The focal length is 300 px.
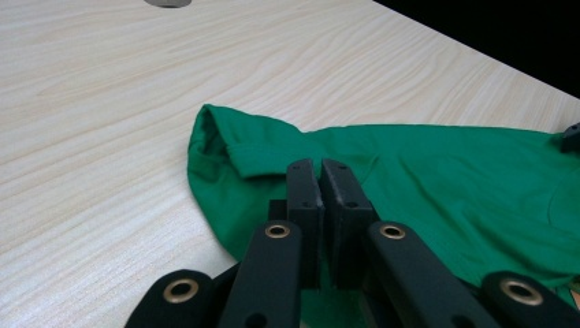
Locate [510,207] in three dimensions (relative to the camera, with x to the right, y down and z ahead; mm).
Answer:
(144, 28, 192)

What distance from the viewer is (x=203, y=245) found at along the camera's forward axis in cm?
14.8

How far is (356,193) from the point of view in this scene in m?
0.085

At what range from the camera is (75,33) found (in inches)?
9.85

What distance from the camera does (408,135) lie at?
8.80 inches

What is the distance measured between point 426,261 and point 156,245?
0.418 ft

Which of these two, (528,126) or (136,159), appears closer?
(136,159)

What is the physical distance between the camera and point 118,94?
0.687 ft

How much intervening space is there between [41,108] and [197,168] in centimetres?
11.5

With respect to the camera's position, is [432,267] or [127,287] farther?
[127,287]

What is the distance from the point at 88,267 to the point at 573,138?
0.341m

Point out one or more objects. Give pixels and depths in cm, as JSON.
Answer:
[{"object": "green cloth", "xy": [443, 170], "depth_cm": 20.3}]

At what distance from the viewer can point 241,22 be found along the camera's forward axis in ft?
1.022

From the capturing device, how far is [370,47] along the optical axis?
1.057ft

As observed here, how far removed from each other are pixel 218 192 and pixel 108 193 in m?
0.058

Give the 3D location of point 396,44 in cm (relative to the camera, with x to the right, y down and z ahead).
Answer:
(12.1, -13.7, 33.8)

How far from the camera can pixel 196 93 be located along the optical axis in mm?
224

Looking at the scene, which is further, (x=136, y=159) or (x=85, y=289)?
(x=136, y=159)
